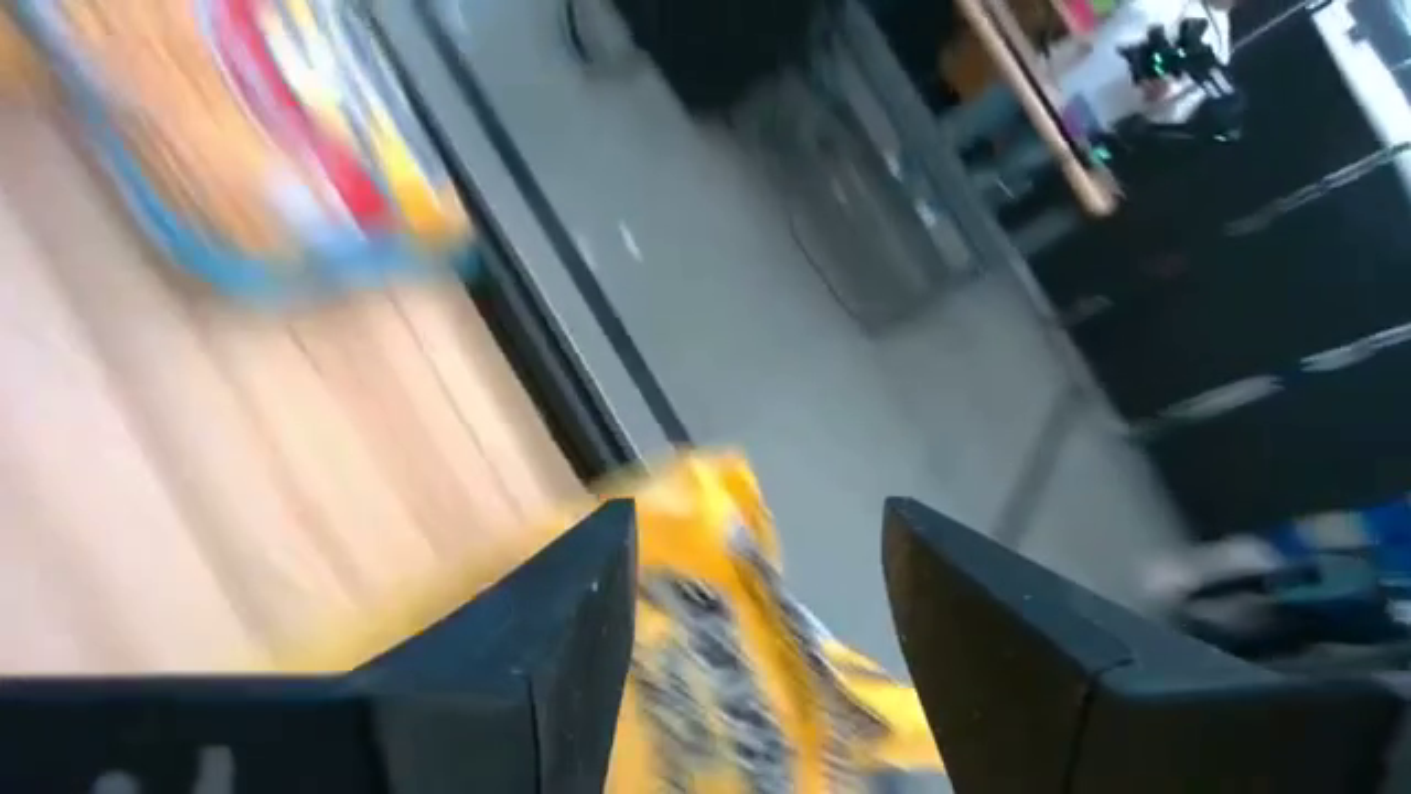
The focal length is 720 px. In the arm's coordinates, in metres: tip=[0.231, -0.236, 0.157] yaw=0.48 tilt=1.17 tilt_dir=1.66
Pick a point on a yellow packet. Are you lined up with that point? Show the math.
Yellow packet: at (728, 607)
Spot straight below the gripper: (343, 727)
Error right in the picture ≈ 0.061 m
Error up in the picture ≈ 0.024 m
Picture right, in the arm's axes = (cos(yaw), sin(yaw)) = (cos(0.48), sin(0.48)) = (0.887, 0.462)
Picture up, in the arm's axes = (-sin(yaw), cos(yaw)) = (-0.462, 0.887)
Move = error right × picture right + error up × picture up = 0.061 × (0.887, 0.462) + 0.024 × (-0.462, 0.887) = (0.043, 0.049) m
New position = tip + move = (0.231, -0.236) + (0.043, 0.049) = (0.274, -0.187) m
Length of the move = √(0.043² + 0.049²) = 0.065 m
Lined up (within 0.02 m)? 0.065 ≥ 0.02, so no
